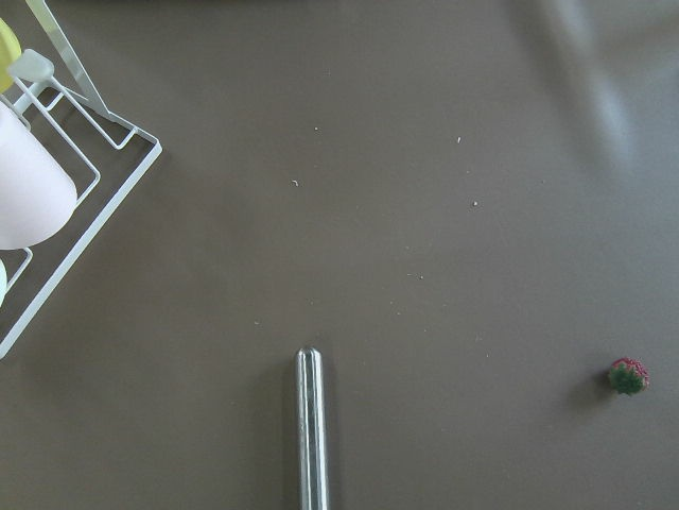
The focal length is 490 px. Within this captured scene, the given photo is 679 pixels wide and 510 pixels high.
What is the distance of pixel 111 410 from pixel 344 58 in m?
0.40

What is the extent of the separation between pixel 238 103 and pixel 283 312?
21.5 cm

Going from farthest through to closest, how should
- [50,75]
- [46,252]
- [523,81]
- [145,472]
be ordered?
1. [523,81]
2. [46,252]
3. [145,472]
4. [50,75]

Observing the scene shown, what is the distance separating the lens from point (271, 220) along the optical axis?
1.499ft

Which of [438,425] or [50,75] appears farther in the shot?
[438,425]

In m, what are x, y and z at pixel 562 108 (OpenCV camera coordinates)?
(0.243, -0.162, 0.537)

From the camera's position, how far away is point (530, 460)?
1.382 feet

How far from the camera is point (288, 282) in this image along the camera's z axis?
0.44 metres

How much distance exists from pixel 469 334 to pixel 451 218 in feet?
0.37

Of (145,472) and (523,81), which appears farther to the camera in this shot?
(523,81)

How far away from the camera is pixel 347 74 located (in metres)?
0.52

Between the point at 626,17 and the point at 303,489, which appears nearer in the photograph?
the point at 303,489

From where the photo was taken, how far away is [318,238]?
0.46m

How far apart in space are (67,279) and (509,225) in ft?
1.33

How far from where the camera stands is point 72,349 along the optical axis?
0.40 m

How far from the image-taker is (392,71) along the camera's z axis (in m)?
0.52

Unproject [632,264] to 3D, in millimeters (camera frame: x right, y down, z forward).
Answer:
(291, 6, 490)

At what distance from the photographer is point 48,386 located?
0.39 metres

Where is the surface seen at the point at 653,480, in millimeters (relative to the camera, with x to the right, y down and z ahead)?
(274, 195, 429)

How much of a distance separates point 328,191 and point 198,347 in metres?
0.18

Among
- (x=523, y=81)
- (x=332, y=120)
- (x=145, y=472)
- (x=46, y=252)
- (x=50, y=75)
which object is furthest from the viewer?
(x=523, y=81)

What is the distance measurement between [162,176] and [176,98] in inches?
3.35

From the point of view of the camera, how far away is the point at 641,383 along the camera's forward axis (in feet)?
1.39
